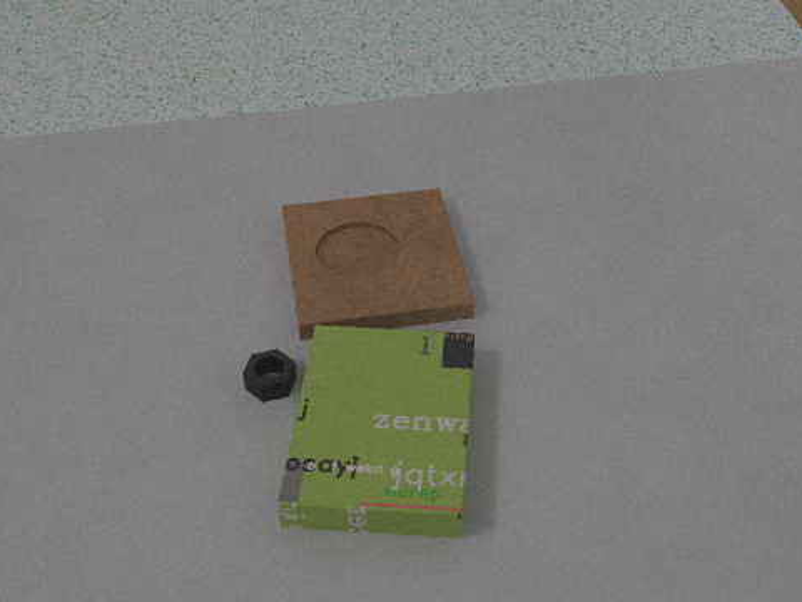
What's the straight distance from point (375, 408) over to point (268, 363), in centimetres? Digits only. 5.9
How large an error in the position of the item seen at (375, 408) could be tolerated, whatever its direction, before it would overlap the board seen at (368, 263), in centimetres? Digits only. 0.7
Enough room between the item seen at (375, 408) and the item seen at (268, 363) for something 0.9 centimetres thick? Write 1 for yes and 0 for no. 0
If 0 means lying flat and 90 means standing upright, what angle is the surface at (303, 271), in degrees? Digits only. 0
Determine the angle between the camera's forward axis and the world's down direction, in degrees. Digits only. 46
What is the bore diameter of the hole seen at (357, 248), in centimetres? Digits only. 3.9
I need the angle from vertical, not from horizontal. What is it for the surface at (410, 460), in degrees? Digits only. 90
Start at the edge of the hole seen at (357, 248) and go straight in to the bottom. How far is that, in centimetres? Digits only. 0.3
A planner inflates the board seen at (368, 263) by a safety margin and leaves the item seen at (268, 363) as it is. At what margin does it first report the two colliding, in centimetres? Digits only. 1.7
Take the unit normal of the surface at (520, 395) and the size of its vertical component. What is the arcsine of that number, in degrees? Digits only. 90
